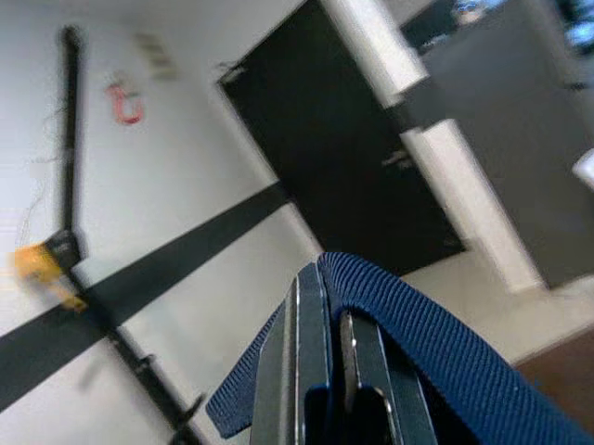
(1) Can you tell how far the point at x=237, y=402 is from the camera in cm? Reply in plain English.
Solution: 10.2 cm or so.
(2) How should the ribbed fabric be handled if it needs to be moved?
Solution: Grip it firmly and lift it slowly so the loose ends don't snag on anything.
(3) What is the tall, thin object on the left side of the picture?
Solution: A black pole
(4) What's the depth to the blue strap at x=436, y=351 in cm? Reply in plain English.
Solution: Depth: 7.6 cm.
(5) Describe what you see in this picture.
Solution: A tilted, blurry view of a room with a white wall with a dark stripe, dark doors and a black pole with a yellow part, with blue ribbed fabric at the gripper in front.
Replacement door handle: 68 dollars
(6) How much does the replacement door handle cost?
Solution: The replacement door handle costs 68 dollars.
